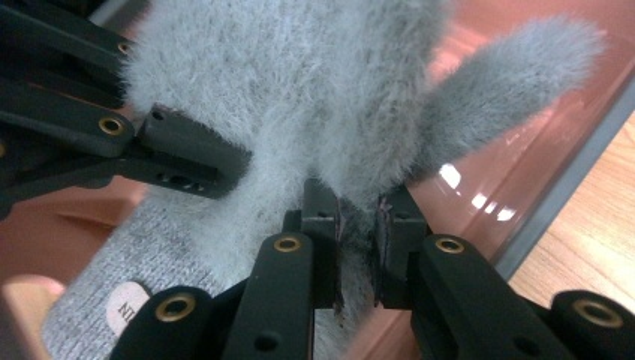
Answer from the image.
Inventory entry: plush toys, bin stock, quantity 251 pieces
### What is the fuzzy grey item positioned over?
The fuzzy grey item is over a reddish plastic bin.

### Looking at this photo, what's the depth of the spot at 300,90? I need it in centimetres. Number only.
8.4

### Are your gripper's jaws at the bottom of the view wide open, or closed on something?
They are closed on the fuzzy grey material.

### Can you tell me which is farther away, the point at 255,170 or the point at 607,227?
point at 607,227

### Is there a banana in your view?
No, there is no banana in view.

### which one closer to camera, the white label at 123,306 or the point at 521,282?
white label at 123,306

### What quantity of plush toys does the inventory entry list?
The entry lists 251 pieces.

